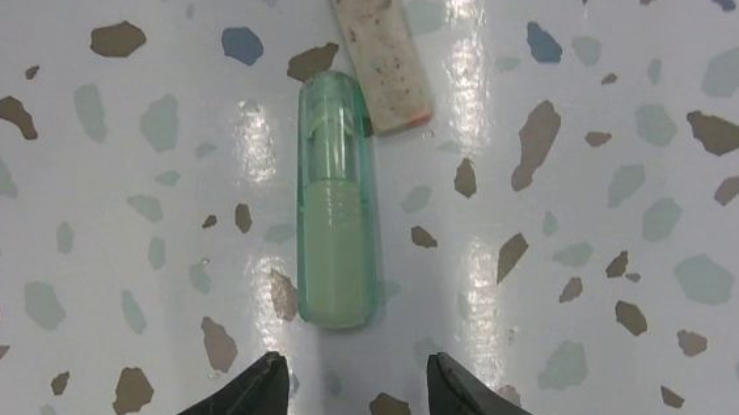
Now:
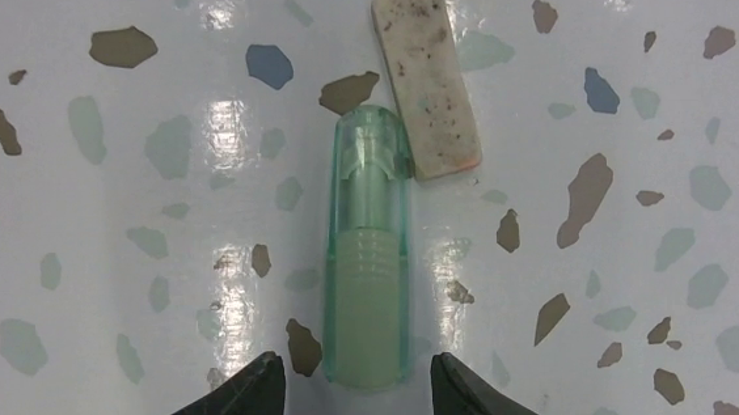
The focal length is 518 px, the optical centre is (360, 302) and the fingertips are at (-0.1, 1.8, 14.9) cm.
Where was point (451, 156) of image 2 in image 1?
[402, 109]
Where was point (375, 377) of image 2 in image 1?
[345, 316]
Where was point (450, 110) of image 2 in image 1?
[398, 68]
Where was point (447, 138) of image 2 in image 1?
[397, 93]
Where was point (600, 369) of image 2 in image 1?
[562, 304]
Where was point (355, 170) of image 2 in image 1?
[317, 128]
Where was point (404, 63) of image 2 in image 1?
[355, 30]
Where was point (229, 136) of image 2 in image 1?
[211, 110]
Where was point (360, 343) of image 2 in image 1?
[329, 283]
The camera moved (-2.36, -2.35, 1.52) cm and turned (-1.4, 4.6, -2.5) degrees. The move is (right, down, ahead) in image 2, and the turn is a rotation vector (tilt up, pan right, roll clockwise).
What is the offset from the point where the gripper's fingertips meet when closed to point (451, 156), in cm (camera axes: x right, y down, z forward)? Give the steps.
Match in image 1: (402, 109)
Lens distortion: small
Without the rotation = (402, 109) rotated by (1.4, -4.6, 2.5) degrees = (369, 96)
Disparity in x = 369 - 451 = -82 px
Pixels from centre = 369 - 360 = 9 px
Depth = (focal length * move right - pixels from centre * move ahead) / disparity = (518 * (-2.36) - 9 * 1.52) / (-82) = (-1222.48 - 13.68) / (-82) = -1236.16 / (-82) = 15.1 cm
Right of the camera = (x - centre x) * depth / focal length = (451 - 360) * 15.1 / 518 = 2.7 cm
Down from the camera = (y - centre y) * depth / focal length = (156 - 302) * 15.1 / 518 = -4.3 cm
From the fingertips = (right, down, depth) - fingertips = (2.7, -4.3, 15.1) - (-0.1, 1.8, 14.9) = (2.8, -6.1, 0.2) cm
Would closing now pinch that exact spot? no
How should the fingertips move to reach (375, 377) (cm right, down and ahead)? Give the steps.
Match in image 1: (345, 316)
Lens distortion: small
Without the rotation = (345, 316) rotated by (1.4, -4.6, 2.5) degrees = (303, 302)
Disparity in y = 302 - 377 = -75 px
Pixels from centre = 302 - 302 = 0 px
Depth = (focal length * move down - pixels from centre * move ahead) / disparity = (518 * (-2.35) - 0 * 1.52) / (-75) = (-1217.3 - 0) / (-75) = -1217.3 / (-75) = 16.2 cm
Right of the camera = (x - centre x) * depth / focal length = (375 - 360) * 16.2 / 518 = 0.5 cm
Down from the camera = (y - centre y) * depth / focal length = (377 - 302) * 16.2 / 518 = 2.3 cm
From the fingertips = (right, down, depth) - fingertips = (0.5, 2.3, 16.2) - (-0.1, 1.8, 14.9) = (0.6, 0.5, 1.3) cm
Would closing now pinch that exact spot? maybe
